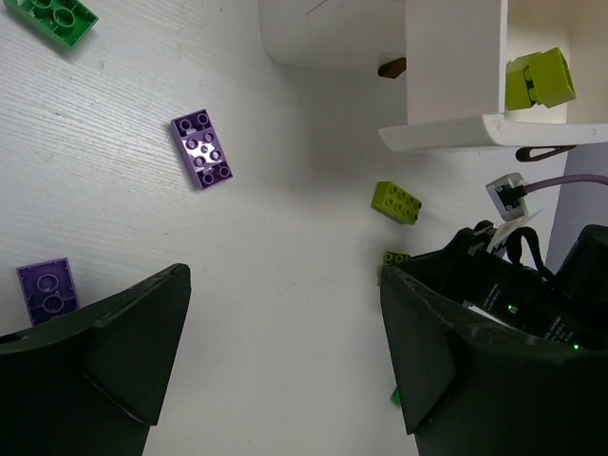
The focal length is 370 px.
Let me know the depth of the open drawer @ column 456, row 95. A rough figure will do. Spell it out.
twenty-two centimetres
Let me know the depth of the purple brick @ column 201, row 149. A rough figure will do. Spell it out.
thirty-two centimetres
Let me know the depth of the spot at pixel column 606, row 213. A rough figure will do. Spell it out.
seventy centimetres
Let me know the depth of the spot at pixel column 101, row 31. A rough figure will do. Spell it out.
twenty-nine centimetres
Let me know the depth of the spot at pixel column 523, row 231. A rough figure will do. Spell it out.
thirty-seven centimetres
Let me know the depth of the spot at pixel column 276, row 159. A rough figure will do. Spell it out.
thirty-eight centimetres
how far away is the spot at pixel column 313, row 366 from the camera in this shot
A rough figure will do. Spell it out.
forty-three centimetres
